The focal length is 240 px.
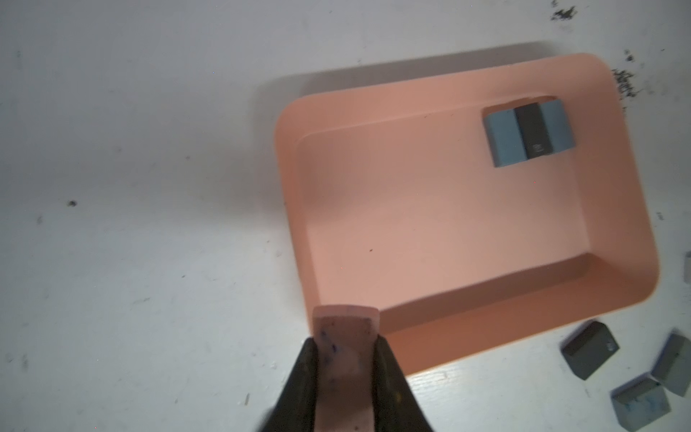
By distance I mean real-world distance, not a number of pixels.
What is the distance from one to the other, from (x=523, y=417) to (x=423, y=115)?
0.26 metres

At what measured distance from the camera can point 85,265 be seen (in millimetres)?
182

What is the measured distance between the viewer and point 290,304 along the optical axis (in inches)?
7.70

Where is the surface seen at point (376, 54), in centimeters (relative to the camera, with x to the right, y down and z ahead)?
(2.9, -13.0, 21.6)

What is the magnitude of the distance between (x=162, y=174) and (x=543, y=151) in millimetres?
321

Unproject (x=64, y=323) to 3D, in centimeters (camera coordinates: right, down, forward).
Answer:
(-20.6, 7.7, 17.8)

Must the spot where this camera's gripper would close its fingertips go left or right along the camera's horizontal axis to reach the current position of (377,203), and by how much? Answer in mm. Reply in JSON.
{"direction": "right", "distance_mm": 28}

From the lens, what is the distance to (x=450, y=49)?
0.22 metres

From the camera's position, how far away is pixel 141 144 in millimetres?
192

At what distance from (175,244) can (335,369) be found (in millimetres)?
167

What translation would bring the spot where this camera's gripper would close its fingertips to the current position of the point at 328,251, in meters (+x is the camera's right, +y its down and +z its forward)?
(-0.013, -0.020, 0.104)

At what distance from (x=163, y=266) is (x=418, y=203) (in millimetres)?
210

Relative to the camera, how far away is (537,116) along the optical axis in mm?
215

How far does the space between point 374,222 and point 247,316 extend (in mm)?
124

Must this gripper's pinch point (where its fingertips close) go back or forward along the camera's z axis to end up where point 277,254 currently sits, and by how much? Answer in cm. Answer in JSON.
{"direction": "forward", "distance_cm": 10.2}

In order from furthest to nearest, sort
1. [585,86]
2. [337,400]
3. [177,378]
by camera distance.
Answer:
[585,86]
[177,378]
[337,400]

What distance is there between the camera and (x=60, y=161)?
18.5 cm

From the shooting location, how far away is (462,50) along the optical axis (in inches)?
8.85

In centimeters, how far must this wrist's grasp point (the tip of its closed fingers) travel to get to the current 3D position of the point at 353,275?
10.5

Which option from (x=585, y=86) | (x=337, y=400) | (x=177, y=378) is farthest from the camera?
(x=585, y=86)

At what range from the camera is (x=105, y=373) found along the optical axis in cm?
17.9

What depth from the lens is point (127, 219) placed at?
0.19 metres

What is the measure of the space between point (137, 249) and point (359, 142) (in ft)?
0.63

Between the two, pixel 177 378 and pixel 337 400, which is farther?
pixel 177 378

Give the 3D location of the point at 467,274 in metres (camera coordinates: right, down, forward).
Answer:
(0.107, 0.052, 0.211)

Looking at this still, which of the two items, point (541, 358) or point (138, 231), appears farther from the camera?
point (541, 358)
